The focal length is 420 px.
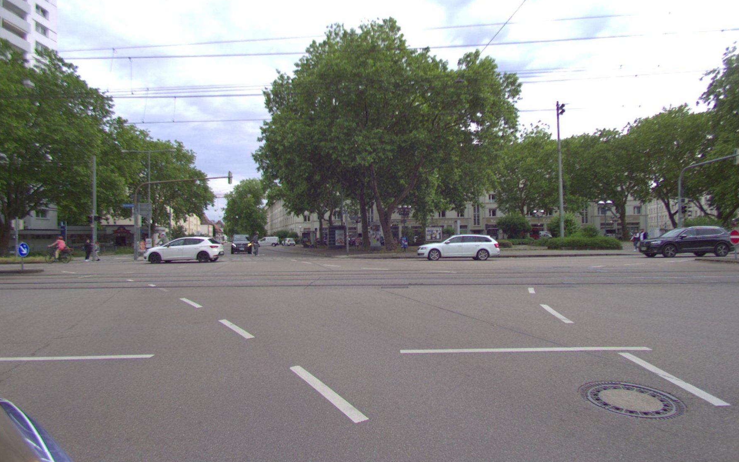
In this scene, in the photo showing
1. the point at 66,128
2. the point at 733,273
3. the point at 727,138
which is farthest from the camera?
the point at 727,138

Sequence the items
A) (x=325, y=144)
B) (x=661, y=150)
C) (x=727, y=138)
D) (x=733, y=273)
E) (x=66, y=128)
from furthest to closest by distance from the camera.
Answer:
(x=661, y=150)
(x=727, y=138)
(x=66, y=128)
(x=325, y=144)
(x=733, y=273)

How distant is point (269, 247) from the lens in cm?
7677

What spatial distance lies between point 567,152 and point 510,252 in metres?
46.1

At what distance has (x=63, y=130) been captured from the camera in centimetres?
3767

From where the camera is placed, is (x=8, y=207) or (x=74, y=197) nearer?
(x=74, y=197)

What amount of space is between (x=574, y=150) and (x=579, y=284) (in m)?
59.3

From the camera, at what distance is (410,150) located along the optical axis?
31766 mm

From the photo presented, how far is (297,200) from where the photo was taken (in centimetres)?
6803

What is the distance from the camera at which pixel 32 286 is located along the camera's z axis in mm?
13099

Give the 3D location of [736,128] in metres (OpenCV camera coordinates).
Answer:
(41.18, -11.15, 46.93)

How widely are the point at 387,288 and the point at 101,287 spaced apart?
8.36 metres

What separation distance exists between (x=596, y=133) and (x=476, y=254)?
5048cm

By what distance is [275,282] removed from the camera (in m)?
12.7

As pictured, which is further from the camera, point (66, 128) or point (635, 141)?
point (635, 141)

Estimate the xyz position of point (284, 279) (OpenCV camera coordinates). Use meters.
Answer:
(-2.73, 1.52, 13.33)

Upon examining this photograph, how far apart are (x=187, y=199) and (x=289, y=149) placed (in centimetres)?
4747

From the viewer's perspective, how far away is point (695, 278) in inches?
443

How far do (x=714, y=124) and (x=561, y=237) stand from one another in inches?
1291

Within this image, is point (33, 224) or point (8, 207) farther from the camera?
point (33, 224)

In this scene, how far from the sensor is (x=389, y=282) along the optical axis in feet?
39.2

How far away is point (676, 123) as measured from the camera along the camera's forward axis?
2166 inches

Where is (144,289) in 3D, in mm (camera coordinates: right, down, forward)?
(-6279, 1581, 11536)
